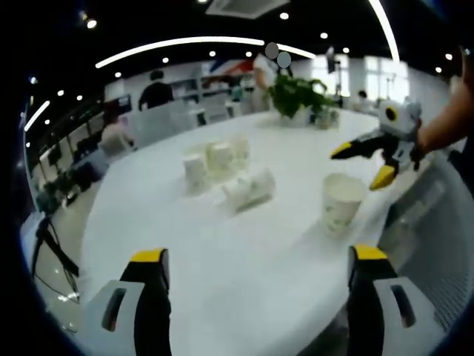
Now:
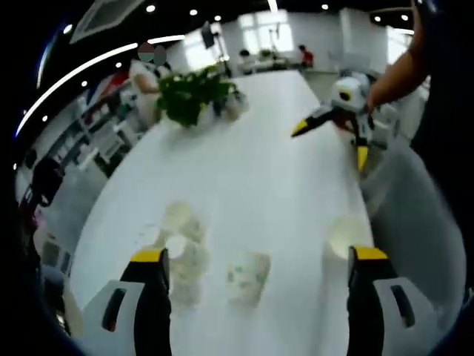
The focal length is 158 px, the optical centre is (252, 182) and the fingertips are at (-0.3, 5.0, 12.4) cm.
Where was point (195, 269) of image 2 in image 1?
[220, 173]
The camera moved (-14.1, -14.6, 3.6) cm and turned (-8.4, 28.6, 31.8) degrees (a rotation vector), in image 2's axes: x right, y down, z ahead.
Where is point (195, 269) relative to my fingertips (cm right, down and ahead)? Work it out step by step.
Same point in image 1: (220, 173)
Lens distortion: too large to triangulate
Depth by eye ≈ 25.8 cm
Right of the camera ≈ -10.9 cm
Down from the camera ≈ 16.9 cm
Offset = (right, down, depth) - fingertips = (-10.9, 16.9, 25.8) - (-0.3, 5.0, 12.4) = (-10.6, 11.9, 13.4) cm
Would closing now pinch that exact spot? no
